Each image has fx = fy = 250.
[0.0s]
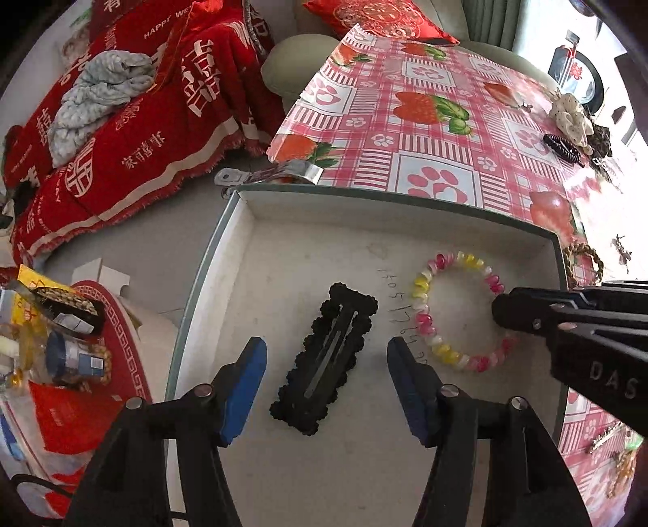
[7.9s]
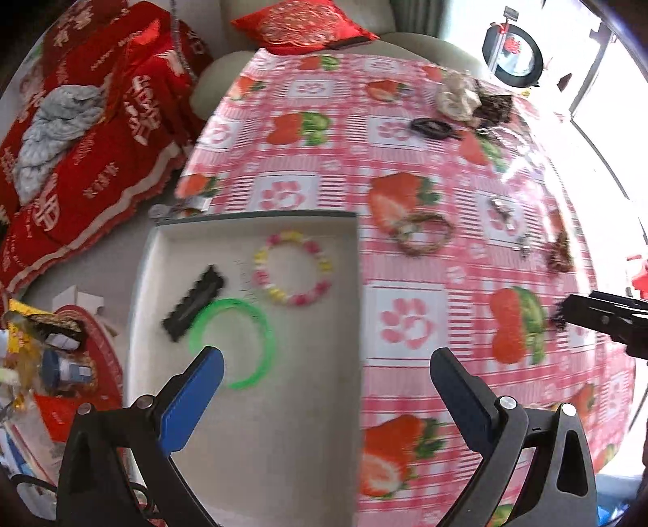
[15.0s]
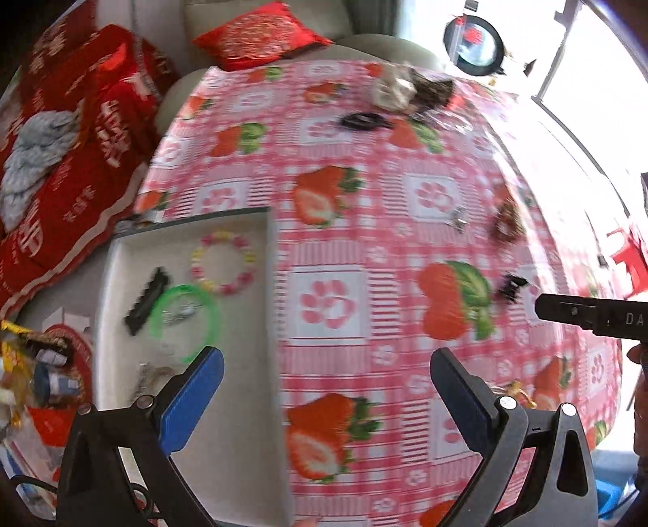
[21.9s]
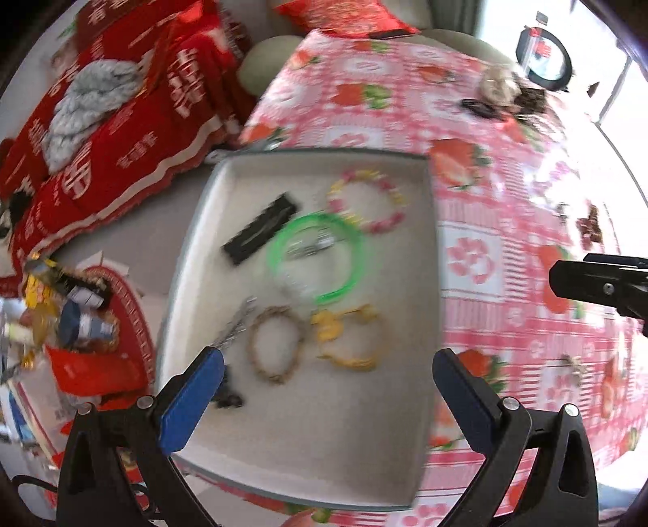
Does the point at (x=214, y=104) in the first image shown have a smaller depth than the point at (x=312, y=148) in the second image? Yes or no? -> no
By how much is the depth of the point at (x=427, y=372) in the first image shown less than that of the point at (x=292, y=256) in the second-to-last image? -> 15.8 centimeters
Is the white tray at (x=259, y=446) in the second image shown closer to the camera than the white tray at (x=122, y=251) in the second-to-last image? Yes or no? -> yes
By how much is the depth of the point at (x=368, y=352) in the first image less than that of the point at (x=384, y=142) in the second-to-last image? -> 16.9 centimeters
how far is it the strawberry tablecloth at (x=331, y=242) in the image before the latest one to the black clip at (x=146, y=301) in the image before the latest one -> approximately 20.9 centimeters
